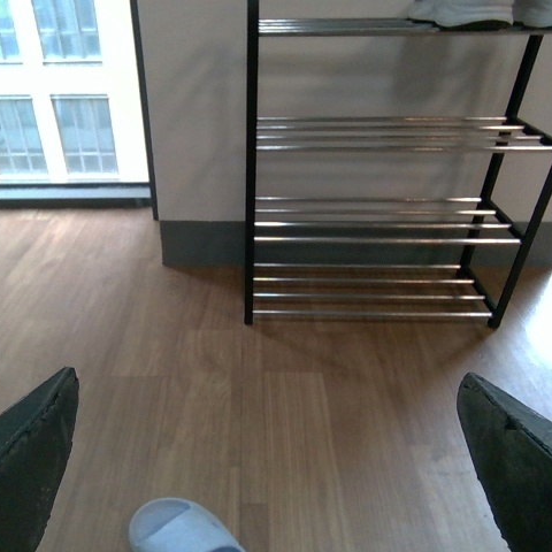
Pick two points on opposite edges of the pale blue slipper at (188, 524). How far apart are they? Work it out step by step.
Real size ≈ 12.0 cm
Edge pixels: (129, 524), (222, 524)
Size in pixels = 222 − 129 = 93 px
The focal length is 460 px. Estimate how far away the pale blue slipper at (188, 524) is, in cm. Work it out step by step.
Depth = focal length × real size ÷ size in pixels = 460 × 12.0 ÷ 93 = 59.4 cm
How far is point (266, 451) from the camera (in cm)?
69.5
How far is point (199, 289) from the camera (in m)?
1.072
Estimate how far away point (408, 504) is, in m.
0.619
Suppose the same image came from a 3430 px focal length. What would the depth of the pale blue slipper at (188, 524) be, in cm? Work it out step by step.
Depth = focal length × real size ÷ size in pixels = 3430 × 12.0 ÷ 93 = 442.6 cm
